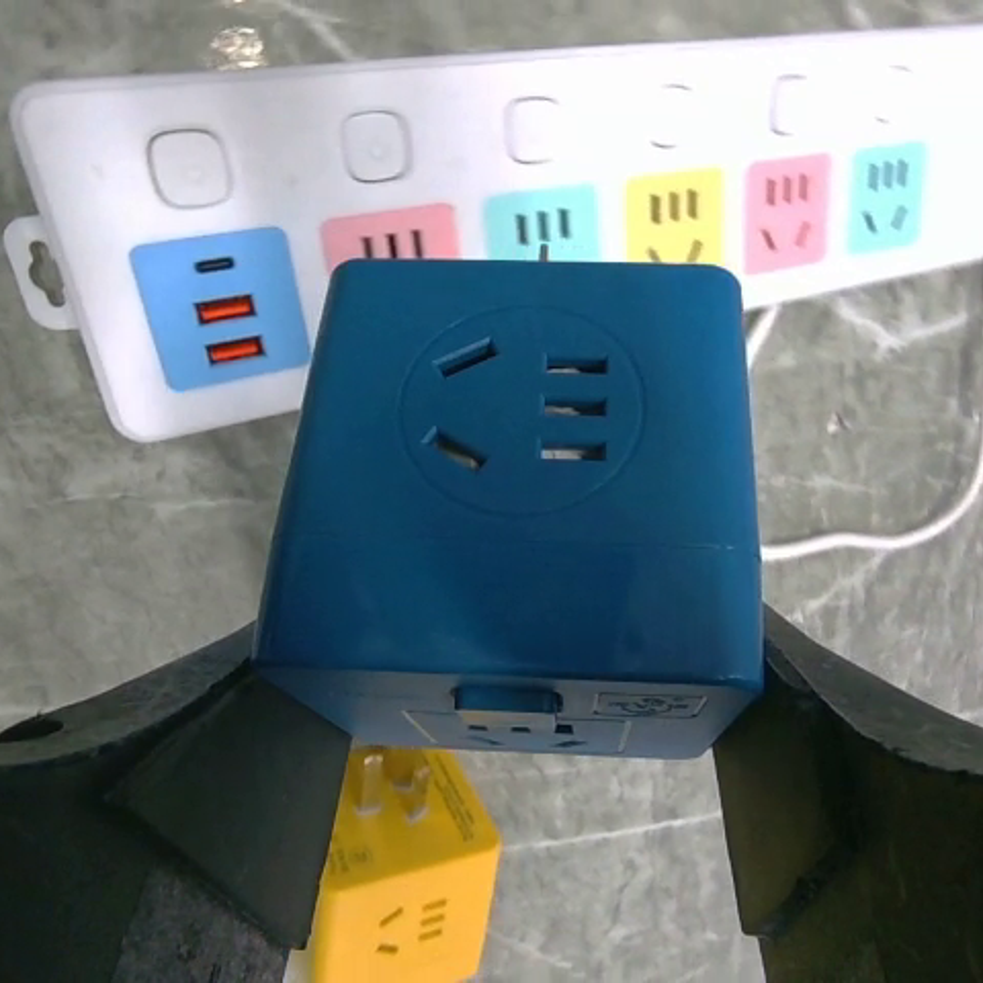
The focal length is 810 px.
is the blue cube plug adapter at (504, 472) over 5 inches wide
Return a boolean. False
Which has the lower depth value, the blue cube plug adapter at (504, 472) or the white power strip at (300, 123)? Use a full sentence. Of the blue cube plug adapter at (504, 472) and the white power strip at (300, 123), nearest the camera position is the blue cube plug adapter.
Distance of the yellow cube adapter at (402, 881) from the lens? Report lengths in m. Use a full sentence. In this image, the depth of the yellow cube adapter at (402, 881) is roughly 0.244 meters.
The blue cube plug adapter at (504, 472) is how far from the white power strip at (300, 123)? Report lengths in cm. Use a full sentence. distance from the white power strip at (300, 123) to the blue cube plug adapter at (504, 472) is roughly 12.6 centimeters
